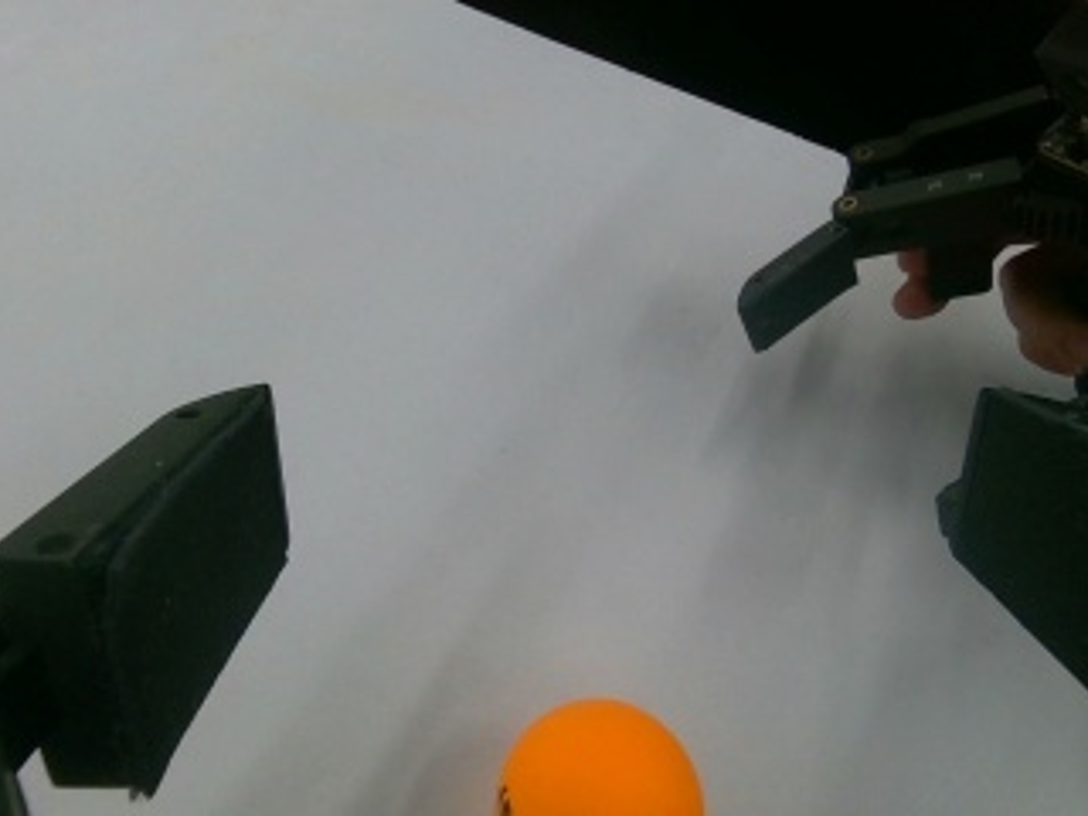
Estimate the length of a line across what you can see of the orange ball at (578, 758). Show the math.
Physical span ≈ 3.4 cm
Endpoints: (508, 758), (688, 758)
Span in the image = 688 − 508 = 180 px
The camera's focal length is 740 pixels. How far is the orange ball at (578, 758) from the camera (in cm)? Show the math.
Distance = focal length × physical span ÷ span in the image = 740 × 3.4 ÷ 180 = 14.0 cm
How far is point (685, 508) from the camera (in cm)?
21.8
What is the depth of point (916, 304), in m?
0.224
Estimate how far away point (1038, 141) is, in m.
0.206
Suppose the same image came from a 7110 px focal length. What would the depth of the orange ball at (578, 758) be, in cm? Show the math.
Distance = focal length × physical span ÷ span in the image = 7110 × 3.4 ÷ 180 = 134.3 cm
